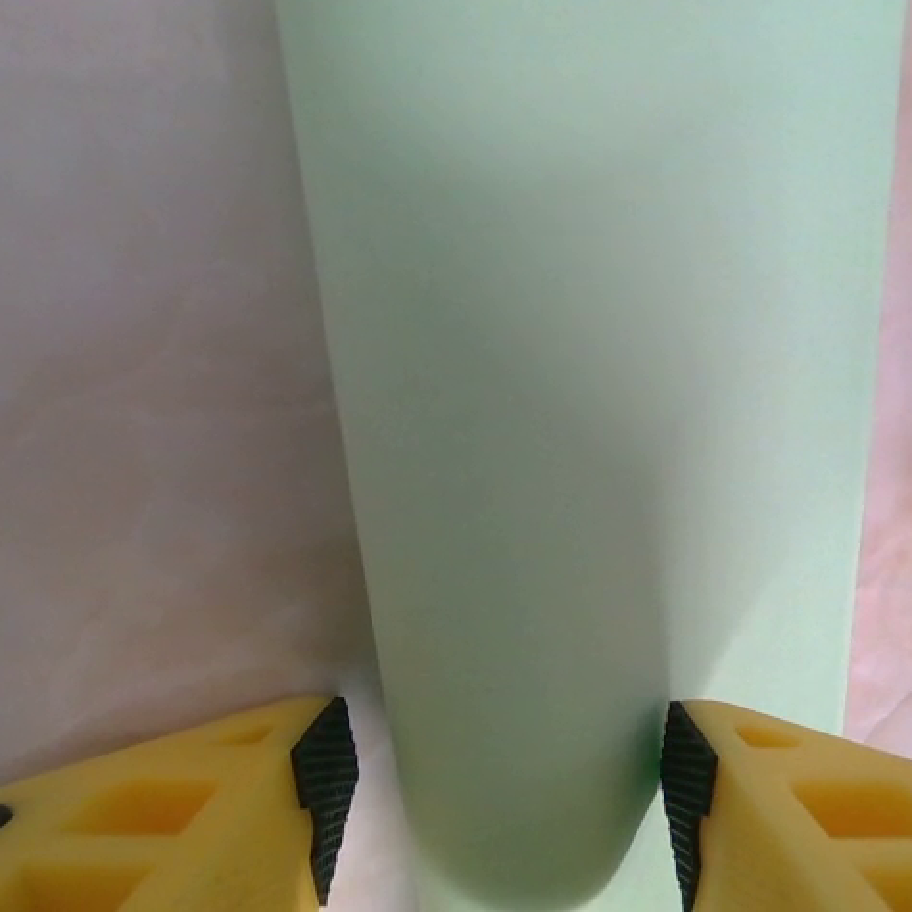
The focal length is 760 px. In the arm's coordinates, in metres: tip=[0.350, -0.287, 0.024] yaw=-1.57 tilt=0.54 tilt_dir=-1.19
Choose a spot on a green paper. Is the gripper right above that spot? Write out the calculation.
Green paper: pixel (598, 206)
Where the gripper would land: (494, 722)
Offset right in the image ≈ 0.013 m
Offset up in the image ≈ 0.063 m
Image right, in the arm's axes = (cos(yaw), sin(yaw)) = (cos(-1.57), sin(-1.57)) = (0.001, -1.000)
Image up, in the arm's axes = (-sin(yaw), cos(yaw)) = (1.000, 0.001)
Move = offset right × image right + offset up × image up = 0.013 × (0.001, -1.000) + 0.063 × (1.000, 0.001) = (0.063, -0.013) m
Target = tip + move = (0.350, -0.287) + (0.063, -0.013) = (0.413, -0.300) m
Distance to move = √(0.063² + (-0.013)²) = 0.064 m
Lined up (within 0.02 m)? 0.064 ≥ 0.02, so no
